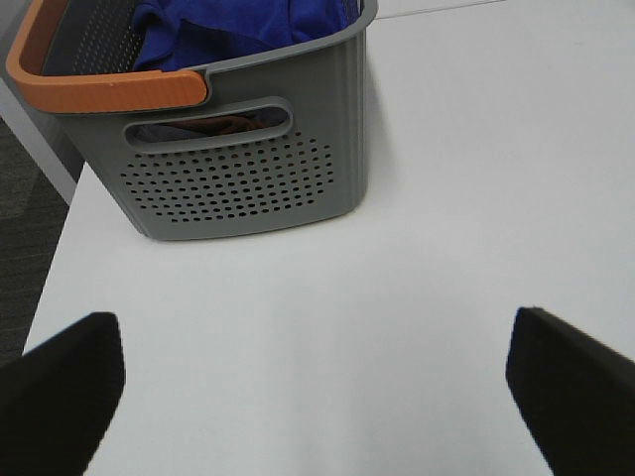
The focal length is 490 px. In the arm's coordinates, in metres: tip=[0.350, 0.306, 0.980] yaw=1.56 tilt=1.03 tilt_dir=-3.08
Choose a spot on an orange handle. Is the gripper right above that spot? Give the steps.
Orange handle: pixel (108, 88)
Spot straight below the gripper: below the picture
Gap right in the picture ≈ -0.135 m
Gap up in the picture ≈ 0.205 m
Picture right, in the arm's axes = (cos(yaw), sin(yaw)) = (cos(1.56), sin(1.56)) = (0.011, 1.000)
Picture up, in the arm's axes = (-sin(yaw), cos(yaw)) = (-1.000, 0.011)
Move = gap right × picture right + gap up × picture up = -0.135 × (0.011, 1.000) + 0.205 × (-1.000, 0.011) = (-0.206, -0.133) m
Goal = tip + move = (0.350, 0.306) + (-0.206, -0.133) = (0.144, 0.173) m
Length of the move = √((-0.206)² + (-0.133)²) = 0.245 m
Lined up (within 0.02 m)? 0.245 ≥ 0.02, so no
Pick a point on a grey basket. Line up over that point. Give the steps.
Grey basket: pixel (248, 188)
Spot straight below the gripper: below the picture
Gap right in the picture ≈ -0.071 m
Gap up in the picture ≈ 0.217 m
Picture right, in the arm's axes = (cos(yaw), sin(yaw)) = (cos(1.56), sin(1.56)) = (0.011, 1.000)
Picture up, in the arm's axes = (-sin(yaw), cos(yaw)) = (-1.000, 0.011)
Move = gap right × picture right + gap up × picture up = -0.071 × (0.011, 1.000) + 0.217 × (-1.000, 0.011) = (-0.218, -0.069) m
Goal = tip + move = (0.350, 0.306) + (-0.218, -0.069) = (0.132, 0.237) m
Length of the move = √((-0.218)² + (-0.069)²) = 0.229 m
Lined up to begin with (within 0.02 m)? 0.229 ≥ 0.02, so no
